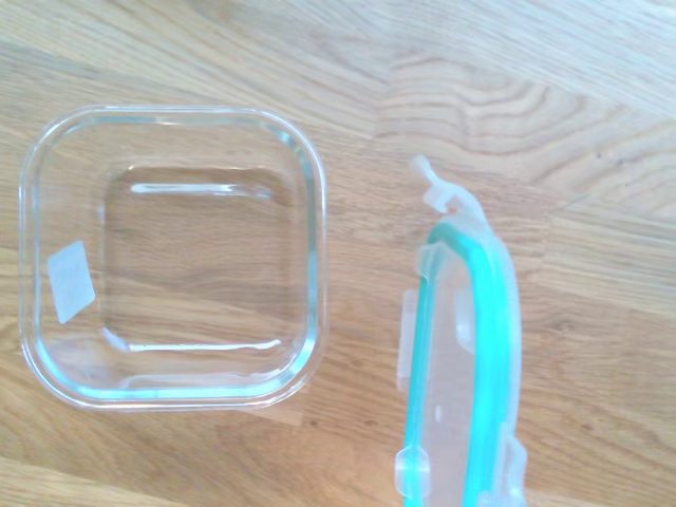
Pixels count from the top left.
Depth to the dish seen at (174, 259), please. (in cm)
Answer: 32.2
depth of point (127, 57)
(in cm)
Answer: 32.5
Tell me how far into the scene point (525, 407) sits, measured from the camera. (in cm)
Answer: 32.5
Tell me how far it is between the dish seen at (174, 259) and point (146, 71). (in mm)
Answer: 97
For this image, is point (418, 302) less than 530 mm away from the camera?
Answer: Yes
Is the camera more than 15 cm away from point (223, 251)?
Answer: Yes
